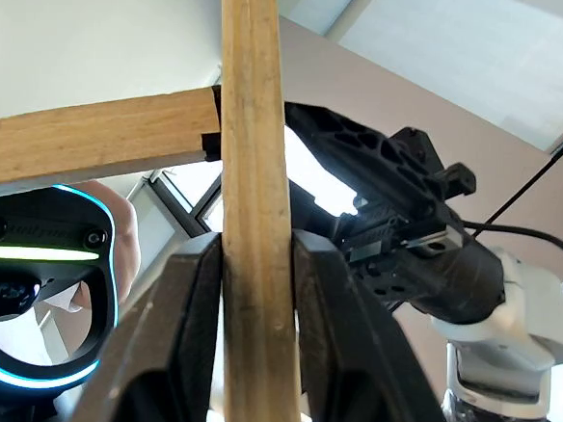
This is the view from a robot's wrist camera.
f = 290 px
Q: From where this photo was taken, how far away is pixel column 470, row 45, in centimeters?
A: 132.9 cm or so.
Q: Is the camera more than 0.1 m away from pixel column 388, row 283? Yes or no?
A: Yes.
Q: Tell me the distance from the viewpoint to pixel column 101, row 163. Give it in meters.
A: Roughly 0.107 m.
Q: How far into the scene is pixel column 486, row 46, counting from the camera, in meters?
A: It's about 1.304 m away.
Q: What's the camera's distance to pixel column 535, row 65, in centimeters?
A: I'd say 122.4 cm.
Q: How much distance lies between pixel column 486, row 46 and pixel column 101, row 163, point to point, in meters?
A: It comes to 1.665 m.
